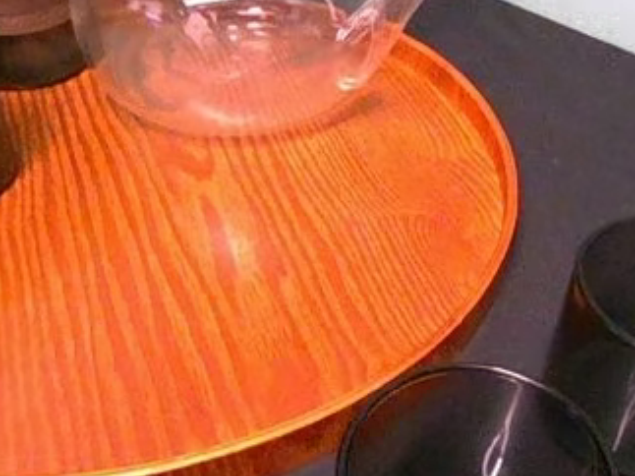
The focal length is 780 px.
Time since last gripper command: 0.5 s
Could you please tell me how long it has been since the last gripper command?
It has been 0.5 s since the last gripper command.
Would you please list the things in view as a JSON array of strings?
["round orange wood-grain tray", "clear transparent vessel", "dark cup-like containers", "dark tabletop"]
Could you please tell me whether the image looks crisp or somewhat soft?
The image looks somewhat soft, with little fine detail.
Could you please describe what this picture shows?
A round orange tray with a wood-grain pattern sits on a dark surface, with a clear vessel on it and dark cup-like containers nearby.
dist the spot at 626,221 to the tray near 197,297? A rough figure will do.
16 centimeters.
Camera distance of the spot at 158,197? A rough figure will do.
34 centimeters.
